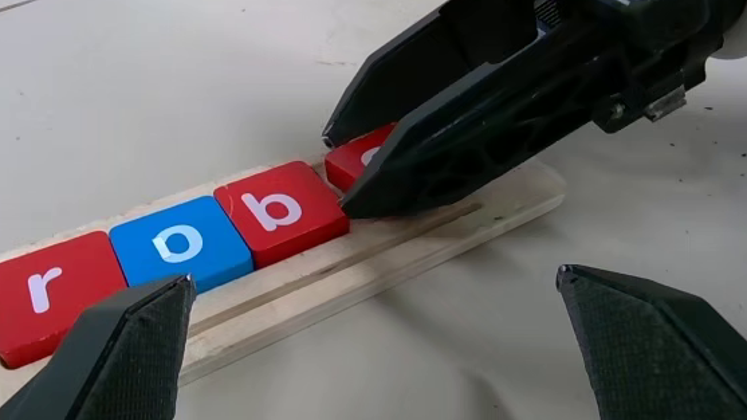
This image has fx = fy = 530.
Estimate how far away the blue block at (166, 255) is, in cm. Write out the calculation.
Physical size ≈ 3.0 cm
Edge pixels: (124, 271), (237, 231)
Apparent size = √((237 - 124)² + (271 - 231)²) = 120 px
Distance from the camera = focal length × physical size / apparent size = 530 × 3.0 / 120 = 13.2 cm
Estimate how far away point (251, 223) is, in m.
0.144
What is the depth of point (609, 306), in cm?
8.5
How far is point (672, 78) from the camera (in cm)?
12.2
